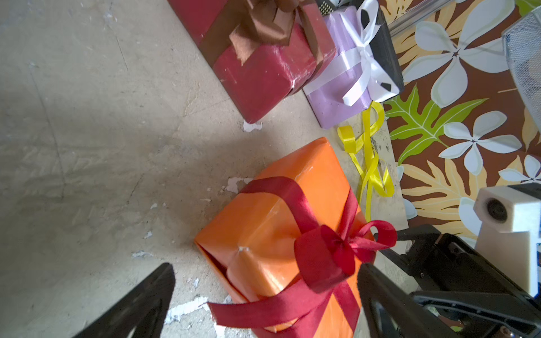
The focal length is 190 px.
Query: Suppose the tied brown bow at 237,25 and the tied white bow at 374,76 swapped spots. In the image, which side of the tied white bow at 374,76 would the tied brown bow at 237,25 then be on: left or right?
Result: right
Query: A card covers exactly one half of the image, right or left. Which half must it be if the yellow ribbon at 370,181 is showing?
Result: left
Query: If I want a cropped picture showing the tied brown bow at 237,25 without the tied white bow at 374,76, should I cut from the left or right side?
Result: right
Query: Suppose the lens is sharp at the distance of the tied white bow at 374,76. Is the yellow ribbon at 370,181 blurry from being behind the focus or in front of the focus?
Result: behind the focus
